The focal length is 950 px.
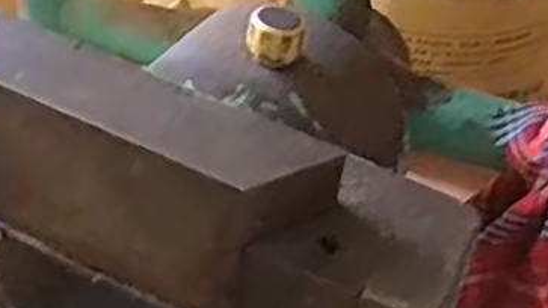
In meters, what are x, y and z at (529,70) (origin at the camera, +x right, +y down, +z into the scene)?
(0.384, -0.126, 1.420)

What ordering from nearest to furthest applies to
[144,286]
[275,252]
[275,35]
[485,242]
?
1. [275,252]
2. [144,286]
3. [275,35]
4. [485,242]

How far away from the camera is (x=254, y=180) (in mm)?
262

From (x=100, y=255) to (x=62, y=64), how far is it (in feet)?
0.20

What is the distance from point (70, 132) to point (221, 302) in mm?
68

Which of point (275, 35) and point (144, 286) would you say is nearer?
point (144, 286)

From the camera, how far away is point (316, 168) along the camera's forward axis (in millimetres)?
270

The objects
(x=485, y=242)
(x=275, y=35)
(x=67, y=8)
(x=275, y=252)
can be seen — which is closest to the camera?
(x=275, y=252)

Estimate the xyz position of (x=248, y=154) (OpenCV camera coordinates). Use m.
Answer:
(-0.007, 0.000, 0.271)

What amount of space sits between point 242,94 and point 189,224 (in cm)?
8.7

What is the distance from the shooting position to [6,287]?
338mm

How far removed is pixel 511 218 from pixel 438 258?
0.510 feet

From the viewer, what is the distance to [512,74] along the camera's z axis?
1.43 metres

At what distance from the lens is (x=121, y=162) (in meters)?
0.27

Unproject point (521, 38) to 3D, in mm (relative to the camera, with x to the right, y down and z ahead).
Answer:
(360, -168, 1374)

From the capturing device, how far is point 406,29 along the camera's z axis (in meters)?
1.41

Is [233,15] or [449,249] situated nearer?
[449,249]

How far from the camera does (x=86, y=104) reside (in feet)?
0.91

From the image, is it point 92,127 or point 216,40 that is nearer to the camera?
point 92,127

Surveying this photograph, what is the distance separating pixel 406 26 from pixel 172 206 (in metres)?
1.17

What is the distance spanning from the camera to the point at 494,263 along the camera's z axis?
433mm

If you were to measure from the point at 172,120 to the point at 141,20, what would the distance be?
0.22m

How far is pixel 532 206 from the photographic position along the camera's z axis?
1.337 feet
